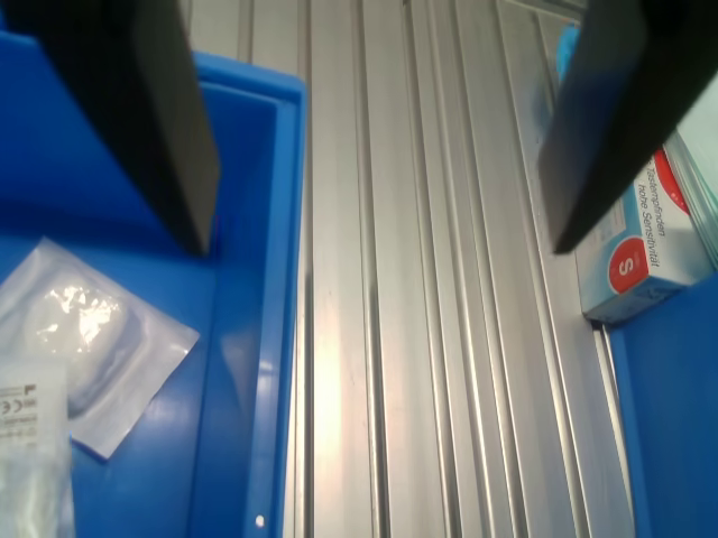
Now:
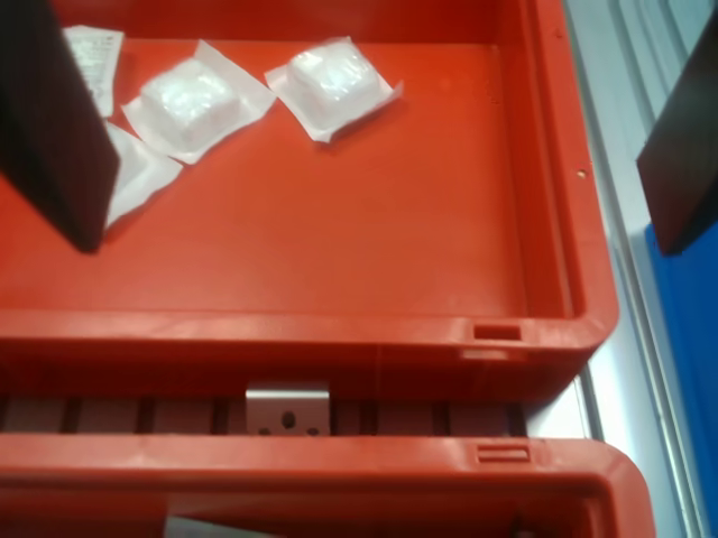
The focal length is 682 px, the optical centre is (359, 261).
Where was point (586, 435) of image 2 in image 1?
out of view
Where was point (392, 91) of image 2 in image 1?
out of view
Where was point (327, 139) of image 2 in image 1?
out of view
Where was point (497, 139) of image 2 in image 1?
out of view
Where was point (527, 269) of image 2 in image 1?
out of view
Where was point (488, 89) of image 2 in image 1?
out of view
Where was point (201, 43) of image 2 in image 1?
out of view
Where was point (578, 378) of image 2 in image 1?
out of view
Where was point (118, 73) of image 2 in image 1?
out of view
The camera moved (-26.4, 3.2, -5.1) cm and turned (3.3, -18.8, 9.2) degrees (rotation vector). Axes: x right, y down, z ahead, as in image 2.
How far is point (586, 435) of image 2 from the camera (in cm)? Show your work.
Match in image 1: out of view, so can't triangulate
Estimated depth ≈ 36.8 cm
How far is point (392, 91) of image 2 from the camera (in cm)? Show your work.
Match in image 1: out of view, so can't triangulate
Estimated depth ≈ 47.3 cm
